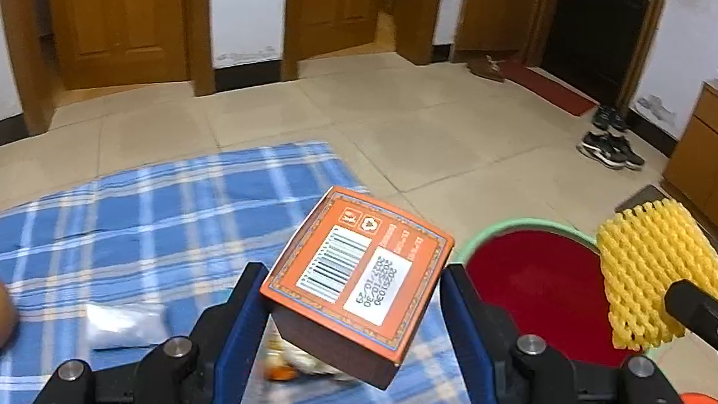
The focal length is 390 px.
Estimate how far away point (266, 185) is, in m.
0.410
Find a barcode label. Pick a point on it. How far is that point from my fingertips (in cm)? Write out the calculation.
Where the fingertips would meet: at (358, 273), depth ≈ 13.1 cm
Barcode label: at (334, 262), depth ≈ 10.7 cm
Ahead = object depth - fingertip depth = 10.7 - 13.1 = -2.4 cm
Right of the fingertips ≈ -0.7 cm
Down from the fingertips ≈ -0.9 cm
Straight-line distance = √(ahead² + right² + down²) = √((-2.4)² + (-0.7)² + (-0.9)²) = 2.7 cm
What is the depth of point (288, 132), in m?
1.560
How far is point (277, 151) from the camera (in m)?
0.457
